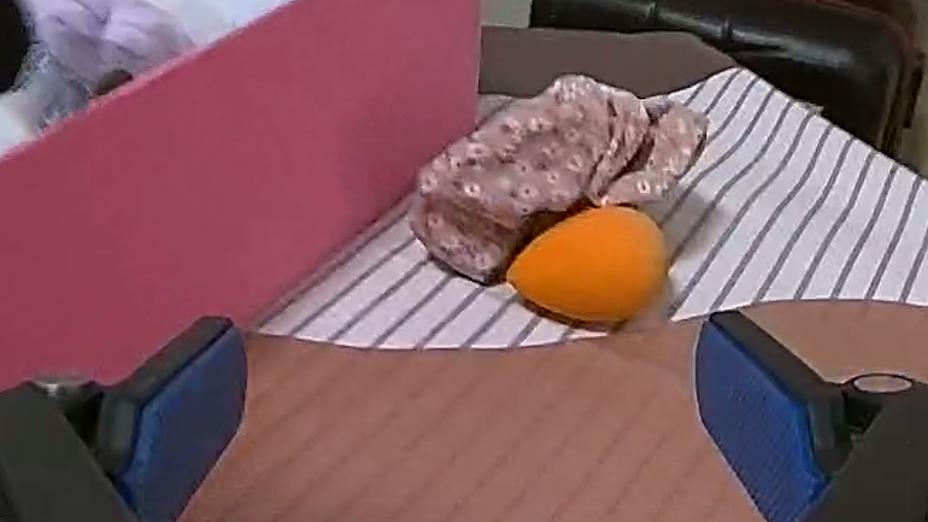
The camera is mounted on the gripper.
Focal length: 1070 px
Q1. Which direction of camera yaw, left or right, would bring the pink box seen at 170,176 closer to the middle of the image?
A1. Left.

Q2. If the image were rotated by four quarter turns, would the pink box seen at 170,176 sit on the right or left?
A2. Left.

